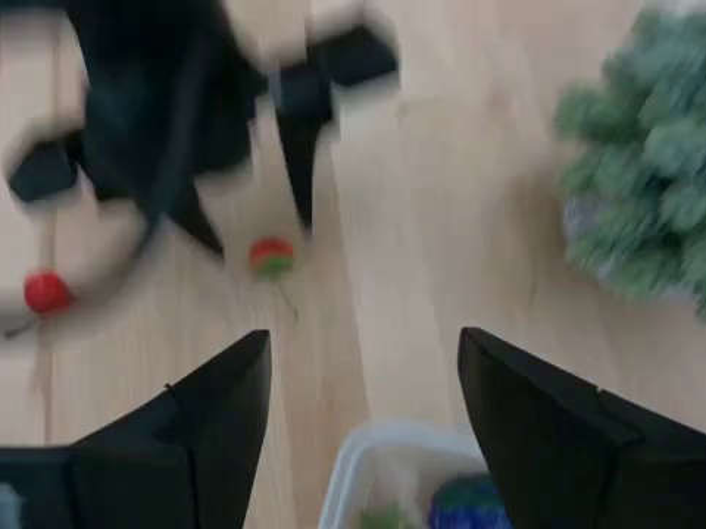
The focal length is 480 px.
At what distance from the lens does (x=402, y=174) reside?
0.311 metres

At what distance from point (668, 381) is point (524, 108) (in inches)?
7.34

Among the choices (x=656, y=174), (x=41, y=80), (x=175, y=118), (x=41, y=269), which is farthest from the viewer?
(x=41, y=80)

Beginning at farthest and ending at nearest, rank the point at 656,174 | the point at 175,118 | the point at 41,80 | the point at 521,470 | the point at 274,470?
the point at 41,80
the point at 274,470
the point at 656,174
the point at 175,118
the point at 521,470

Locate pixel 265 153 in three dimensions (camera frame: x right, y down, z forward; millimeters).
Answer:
(-59, -74, 314)

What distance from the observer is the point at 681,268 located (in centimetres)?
20.0

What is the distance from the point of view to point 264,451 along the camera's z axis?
0.872 feet

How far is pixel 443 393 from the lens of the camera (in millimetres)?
275

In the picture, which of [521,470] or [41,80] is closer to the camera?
[521,470]

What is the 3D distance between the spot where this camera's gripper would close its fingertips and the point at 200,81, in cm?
11.9

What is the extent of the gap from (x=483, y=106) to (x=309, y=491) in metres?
0.264

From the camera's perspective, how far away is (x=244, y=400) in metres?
0.079

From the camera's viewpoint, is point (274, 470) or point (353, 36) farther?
point (274, 470)

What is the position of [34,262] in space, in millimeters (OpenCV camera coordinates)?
(-208, -1, 294)

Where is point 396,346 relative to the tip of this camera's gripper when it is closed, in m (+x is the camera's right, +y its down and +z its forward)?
(0.023, 0.029, 0.172)

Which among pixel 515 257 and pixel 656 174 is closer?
pixel 656 174

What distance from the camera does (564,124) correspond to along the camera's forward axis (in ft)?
0.771

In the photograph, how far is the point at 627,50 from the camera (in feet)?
0.724

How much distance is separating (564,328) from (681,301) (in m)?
0.070

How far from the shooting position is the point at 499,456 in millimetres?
88

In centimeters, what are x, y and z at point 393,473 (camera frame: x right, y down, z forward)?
(2.2, 11.5, 26.2)

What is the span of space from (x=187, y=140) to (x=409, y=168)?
171mm

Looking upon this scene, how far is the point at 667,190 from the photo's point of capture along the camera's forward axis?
193 mm

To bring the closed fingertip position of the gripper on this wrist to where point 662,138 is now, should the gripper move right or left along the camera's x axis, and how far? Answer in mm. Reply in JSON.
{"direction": "right", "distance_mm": 110}

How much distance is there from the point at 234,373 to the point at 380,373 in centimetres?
20.8

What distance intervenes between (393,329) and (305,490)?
0.337 ft

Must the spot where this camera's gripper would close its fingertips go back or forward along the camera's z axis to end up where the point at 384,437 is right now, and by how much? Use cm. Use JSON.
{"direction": "forward", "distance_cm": 11.2}
